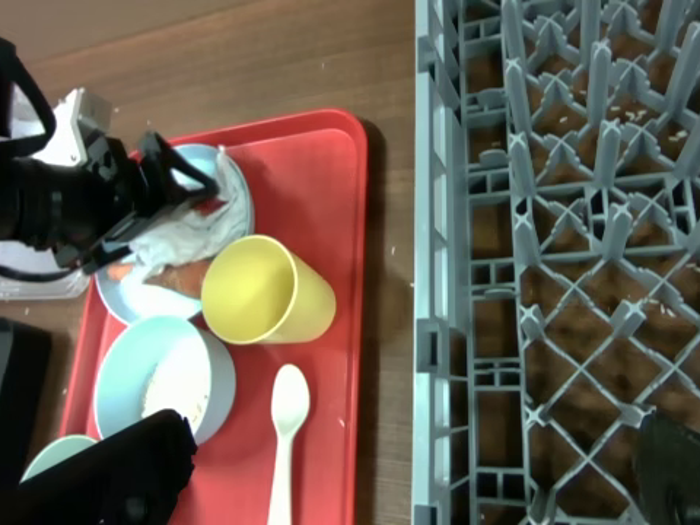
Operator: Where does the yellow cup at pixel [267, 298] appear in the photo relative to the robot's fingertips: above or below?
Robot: Above
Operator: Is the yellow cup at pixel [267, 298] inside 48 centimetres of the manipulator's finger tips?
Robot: Yes
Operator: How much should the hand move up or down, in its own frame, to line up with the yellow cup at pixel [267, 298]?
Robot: 10.9 centimetres down
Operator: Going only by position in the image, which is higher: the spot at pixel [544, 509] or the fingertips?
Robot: The fingertips
